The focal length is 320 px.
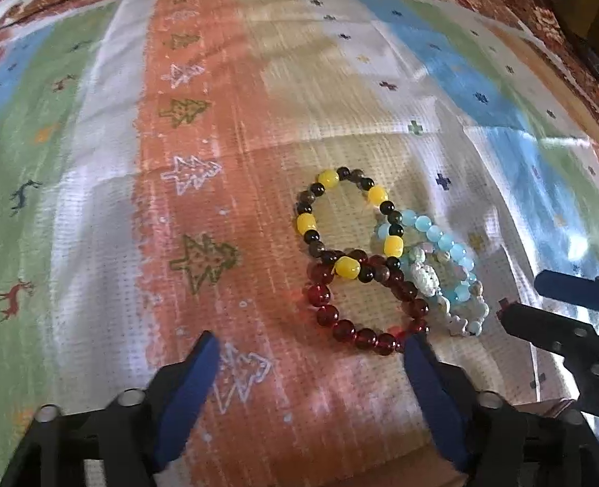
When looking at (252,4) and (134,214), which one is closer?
(134,214)

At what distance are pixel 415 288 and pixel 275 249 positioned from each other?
0.090 m

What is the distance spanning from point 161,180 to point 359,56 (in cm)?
25.0

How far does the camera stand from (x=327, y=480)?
135 millimetres

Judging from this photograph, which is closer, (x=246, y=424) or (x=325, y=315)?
(x=246, y=424)

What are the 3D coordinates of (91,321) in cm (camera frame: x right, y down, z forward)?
(-12.2, 4.4, 15.2)

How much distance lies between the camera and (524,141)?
0.286 metres

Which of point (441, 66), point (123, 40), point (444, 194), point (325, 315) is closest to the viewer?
point (325, 315)

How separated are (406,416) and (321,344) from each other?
0.217 ft

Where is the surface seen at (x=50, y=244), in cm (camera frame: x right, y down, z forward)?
(-16.9, -0.1, 16.7)

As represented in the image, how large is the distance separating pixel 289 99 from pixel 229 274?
163 mm

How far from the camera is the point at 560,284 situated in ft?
0.489

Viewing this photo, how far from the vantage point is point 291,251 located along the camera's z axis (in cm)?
19.5

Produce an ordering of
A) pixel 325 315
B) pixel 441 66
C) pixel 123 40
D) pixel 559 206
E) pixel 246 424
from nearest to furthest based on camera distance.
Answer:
1. pixel 246 424
2. pixel 325 315
3. pixel 559 206
4. pixel 123 40
5. pixel 441 66

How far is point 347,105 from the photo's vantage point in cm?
26.0

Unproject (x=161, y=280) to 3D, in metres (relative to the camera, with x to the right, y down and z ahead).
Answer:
(-0.081, 0.021, 0.173)

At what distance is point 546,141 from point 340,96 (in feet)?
0.950

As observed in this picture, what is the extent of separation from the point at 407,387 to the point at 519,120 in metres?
0.353

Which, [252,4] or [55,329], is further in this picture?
[252,4]

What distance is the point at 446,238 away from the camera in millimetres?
207

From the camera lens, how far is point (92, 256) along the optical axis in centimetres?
17.0

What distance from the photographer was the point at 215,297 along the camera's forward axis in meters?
0.175

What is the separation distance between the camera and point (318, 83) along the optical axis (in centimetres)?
27.0
